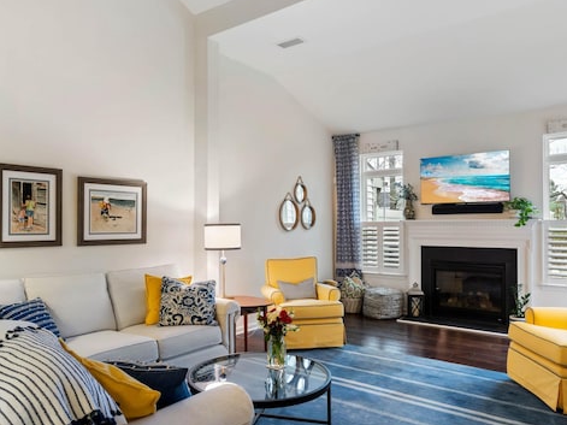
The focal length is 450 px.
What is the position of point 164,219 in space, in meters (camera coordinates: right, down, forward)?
(-1.28, 0.08, 4.81)

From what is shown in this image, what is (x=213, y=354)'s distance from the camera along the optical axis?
388 cm

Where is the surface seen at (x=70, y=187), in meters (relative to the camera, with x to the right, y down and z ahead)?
(-1.90, -0.22, 3.98)

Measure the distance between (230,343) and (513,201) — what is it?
3973mm

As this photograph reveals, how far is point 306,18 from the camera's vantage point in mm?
4728

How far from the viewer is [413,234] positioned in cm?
654

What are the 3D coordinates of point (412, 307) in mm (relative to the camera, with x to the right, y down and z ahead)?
(1780, 1321, 6342)

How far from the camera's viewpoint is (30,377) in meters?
1.25

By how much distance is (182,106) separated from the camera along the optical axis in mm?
5009

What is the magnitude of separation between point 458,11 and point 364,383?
11.9 ft

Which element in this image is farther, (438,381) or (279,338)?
(438,381)

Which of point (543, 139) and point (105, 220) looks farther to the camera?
point (543, 139)

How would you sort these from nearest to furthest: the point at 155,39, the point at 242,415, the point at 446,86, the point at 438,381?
1. the point at 242,415
2. the point at 438,381
3. the point at 155,39
4. the point at 446,86

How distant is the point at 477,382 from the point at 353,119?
4.14 meters

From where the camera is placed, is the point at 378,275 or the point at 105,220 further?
the point at 378,275

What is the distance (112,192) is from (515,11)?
423 cm

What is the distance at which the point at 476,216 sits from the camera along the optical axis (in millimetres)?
6085

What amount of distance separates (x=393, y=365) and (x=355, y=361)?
34cm

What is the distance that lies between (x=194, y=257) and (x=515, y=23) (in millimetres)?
4088

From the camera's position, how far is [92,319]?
11.8 feet

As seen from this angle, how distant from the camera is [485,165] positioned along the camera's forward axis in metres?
5.94

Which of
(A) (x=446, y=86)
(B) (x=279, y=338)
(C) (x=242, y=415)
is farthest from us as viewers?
(A) (x=446, y=86)

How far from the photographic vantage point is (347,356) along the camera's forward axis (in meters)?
4.47
